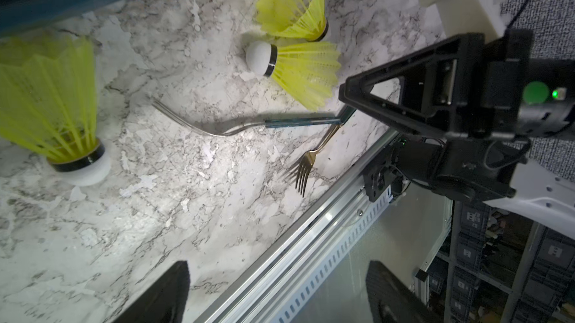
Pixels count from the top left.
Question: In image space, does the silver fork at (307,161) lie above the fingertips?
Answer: Yes

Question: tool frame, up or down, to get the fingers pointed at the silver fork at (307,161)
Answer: Down

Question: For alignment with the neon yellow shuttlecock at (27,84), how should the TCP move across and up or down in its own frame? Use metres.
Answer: 0.105 m left and 0.070 m up

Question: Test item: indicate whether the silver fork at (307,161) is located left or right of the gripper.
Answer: Right

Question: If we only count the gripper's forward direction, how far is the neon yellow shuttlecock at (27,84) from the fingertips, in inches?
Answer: 1.3 in

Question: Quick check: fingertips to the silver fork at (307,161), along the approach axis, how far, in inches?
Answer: 6.8 in

